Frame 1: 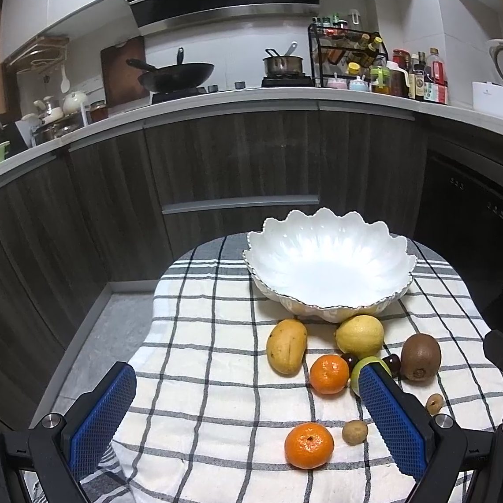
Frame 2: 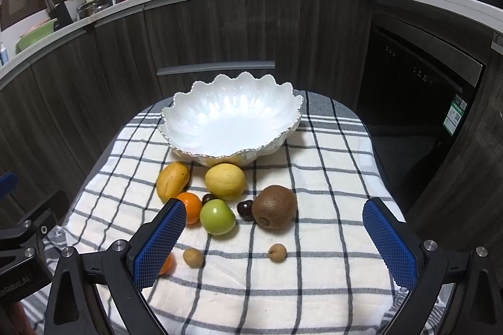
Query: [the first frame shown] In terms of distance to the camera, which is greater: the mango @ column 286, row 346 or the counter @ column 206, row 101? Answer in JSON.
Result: {"estimate": "counter"}
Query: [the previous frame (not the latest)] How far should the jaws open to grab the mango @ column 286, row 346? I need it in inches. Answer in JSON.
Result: {"estimate_in": 1.9}
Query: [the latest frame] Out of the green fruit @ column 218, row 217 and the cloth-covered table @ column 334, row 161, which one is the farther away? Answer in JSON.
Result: {"estimate": "cloth-covered table"}
